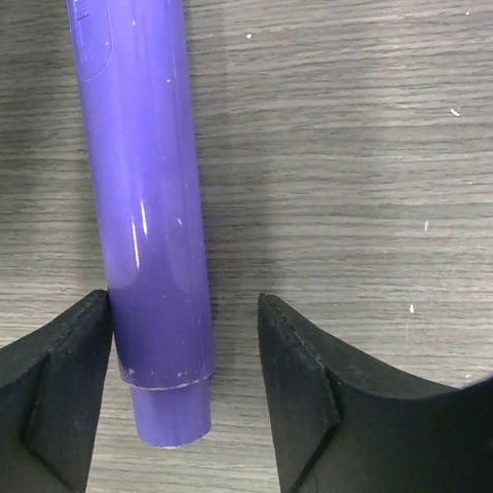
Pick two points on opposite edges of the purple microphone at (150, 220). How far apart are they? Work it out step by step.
Physical span ≈ 3.1 cm
Edge pixels: (98, 225), (202, 216)
Span in the image = √((202 − 98)² + (225 − 216)²) = 104 px
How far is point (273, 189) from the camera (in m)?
0.147
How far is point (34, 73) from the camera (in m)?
0.158
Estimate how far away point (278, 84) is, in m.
0.144
